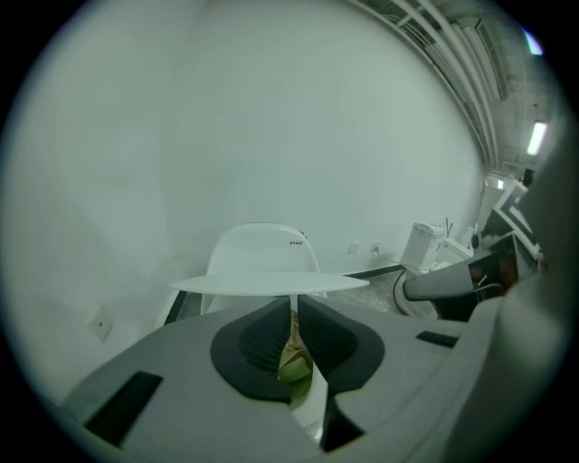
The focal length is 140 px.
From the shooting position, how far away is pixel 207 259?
728 mm

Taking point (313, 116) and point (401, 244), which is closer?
point (313, 116)

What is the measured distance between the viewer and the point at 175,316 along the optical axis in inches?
22.13

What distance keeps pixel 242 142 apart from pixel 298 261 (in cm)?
58.7

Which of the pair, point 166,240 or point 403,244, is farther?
point 403,244

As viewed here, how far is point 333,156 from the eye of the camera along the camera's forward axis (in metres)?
0.669

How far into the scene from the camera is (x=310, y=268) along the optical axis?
482 mm

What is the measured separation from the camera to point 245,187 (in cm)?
63.7

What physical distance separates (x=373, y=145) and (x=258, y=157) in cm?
69.1

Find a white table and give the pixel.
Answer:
(271,282)

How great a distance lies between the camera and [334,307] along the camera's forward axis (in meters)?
0.081

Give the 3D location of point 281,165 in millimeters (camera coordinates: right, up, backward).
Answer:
(-47, 329, -634)

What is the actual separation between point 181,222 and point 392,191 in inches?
53.65

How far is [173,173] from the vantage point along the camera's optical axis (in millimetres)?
516

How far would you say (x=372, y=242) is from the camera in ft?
3.186

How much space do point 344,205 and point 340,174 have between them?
0.186m

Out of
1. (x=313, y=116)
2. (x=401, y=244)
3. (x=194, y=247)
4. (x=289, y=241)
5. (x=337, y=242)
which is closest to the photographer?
(x=289, y=241)

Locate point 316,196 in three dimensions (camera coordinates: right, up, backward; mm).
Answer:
(137, 193, -734)
